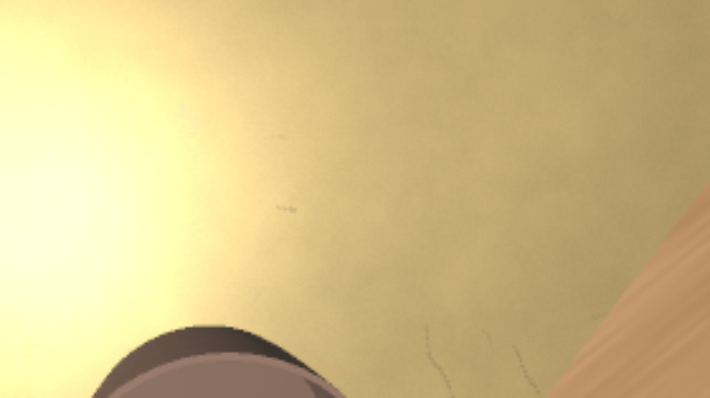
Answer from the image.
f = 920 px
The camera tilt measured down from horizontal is 78 deg.
